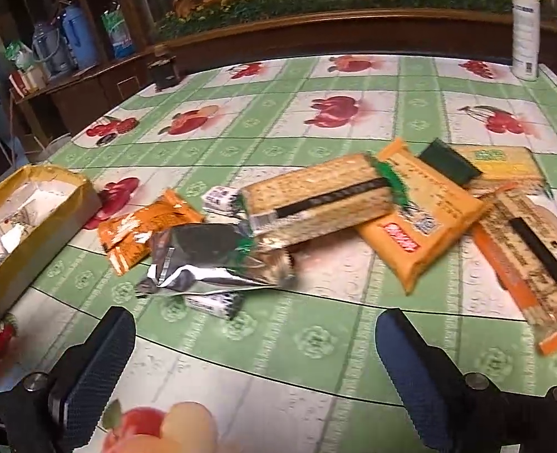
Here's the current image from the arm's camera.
Question: Determine whether the dark jar is positioned farther from the camera than point (137, 215). Return JSON.
Answer: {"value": true}

Question: Please give distance of point (132, 442) from the orange pack @ (417, 218). I need it in m. Return JSON.
Answer: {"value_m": 0.214}

Question: Give the pixel coordinates of a long cracker pack. Return JSON.
Answer: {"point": [540, 263]}

Question: Give the pixel coordinates of the silver pouch. Return JSON.
Answer: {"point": [217, 263]}

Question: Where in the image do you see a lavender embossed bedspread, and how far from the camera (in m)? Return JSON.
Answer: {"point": null, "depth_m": null}

